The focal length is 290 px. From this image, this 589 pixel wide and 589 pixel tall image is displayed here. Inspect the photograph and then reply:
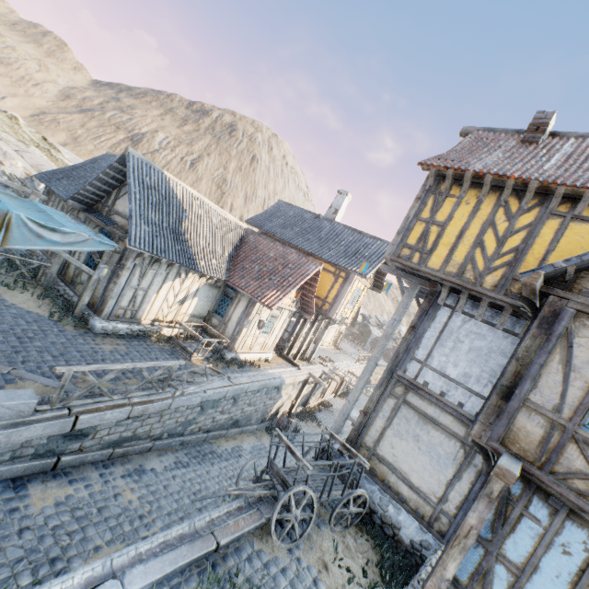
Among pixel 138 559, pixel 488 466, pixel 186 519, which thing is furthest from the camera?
pixel 186 519

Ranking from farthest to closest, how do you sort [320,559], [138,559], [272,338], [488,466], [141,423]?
1. [272,338]
2. [141,423]
3. [320,559]
4. [488,466]
5. [138,559]

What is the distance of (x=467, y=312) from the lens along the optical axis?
8164 millimetres

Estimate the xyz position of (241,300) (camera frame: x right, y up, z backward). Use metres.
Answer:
(-2.61, -0.29, -14.52)

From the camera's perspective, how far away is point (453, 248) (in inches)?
324

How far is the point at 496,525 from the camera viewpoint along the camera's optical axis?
517 cm

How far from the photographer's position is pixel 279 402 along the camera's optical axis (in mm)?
17141

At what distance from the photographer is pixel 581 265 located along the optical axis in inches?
199

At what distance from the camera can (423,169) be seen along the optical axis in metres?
9.13

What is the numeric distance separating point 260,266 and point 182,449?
8.76 meters

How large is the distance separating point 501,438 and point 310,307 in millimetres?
12427

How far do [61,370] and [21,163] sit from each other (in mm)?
22147

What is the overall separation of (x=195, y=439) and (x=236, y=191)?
74908 millimetres

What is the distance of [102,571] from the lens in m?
4.25

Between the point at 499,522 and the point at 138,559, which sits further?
the point at 499,522

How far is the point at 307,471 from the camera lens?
6336mm

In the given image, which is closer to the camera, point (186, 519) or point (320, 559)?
point (320, 559)

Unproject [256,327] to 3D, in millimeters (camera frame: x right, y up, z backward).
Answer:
(-1966, -1681, -15156)

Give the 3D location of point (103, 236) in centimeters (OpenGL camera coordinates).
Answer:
(-754, 231, -1162)

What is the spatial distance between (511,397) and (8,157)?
28.8m

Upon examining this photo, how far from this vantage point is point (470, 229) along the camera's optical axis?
8133 millimetres

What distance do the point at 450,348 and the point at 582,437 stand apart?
141 inches

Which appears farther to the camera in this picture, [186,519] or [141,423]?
[141,423]
